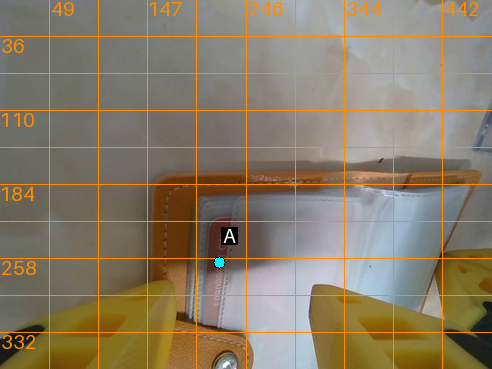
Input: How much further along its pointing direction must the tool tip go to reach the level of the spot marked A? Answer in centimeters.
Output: 0.7 cm.
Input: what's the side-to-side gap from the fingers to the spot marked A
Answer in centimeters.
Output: Left 0.8 cm.
